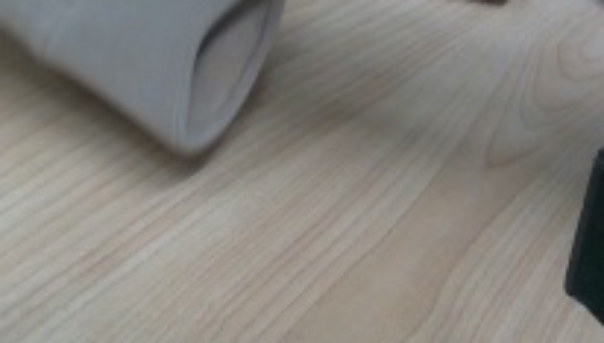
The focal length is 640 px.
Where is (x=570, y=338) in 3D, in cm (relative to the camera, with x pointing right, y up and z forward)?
(6.4, -4.1, 16.9)

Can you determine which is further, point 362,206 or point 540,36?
point 540,36

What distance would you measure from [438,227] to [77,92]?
0.132 metres

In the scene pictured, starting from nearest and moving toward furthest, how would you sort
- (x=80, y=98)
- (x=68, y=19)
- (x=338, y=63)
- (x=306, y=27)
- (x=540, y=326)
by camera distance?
(x=540, y=326)
(x=68, y=19)
(x=80, y=98)
(x=338, y=63)
(x=306, y=27)

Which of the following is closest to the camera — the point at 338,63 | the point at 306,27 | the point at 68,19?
the point at 68,19

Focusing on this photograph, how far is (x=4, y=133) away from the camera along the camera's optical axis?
0.654 feet

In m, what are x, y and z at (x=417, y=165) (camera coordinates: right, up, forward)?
(0.036, 0.002, 0.215)

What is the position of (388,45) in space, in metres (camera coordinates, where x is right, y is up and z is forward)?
(0.035, 0.054, 0.277)

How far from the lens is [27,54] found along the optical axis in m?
0.239

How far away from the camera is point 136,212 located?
0.180m

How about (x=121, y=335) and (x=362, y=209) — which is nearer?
(x=121, y=335)

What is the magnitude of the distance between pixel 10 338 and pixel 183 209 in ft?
0.200

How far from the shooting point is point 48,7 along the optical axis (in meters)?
0.191

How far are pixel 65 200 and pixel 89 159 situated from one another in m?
0.020

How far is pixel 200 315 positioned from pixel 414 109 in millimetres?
121

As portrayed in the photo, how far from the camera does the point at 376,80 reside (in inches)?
9.96

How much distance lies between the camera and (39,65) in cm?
23.3

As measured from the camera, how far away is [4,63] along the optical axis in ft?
0.759

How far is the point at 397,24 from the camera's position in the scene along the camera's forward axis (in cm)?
29.2

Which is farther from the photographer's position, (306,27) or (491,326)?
(306,27)

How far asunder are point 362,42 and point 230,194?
11.4 cm

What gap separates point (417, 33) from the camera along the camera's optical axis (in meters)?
0.289

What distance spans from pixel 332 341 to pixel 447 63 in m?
0.150
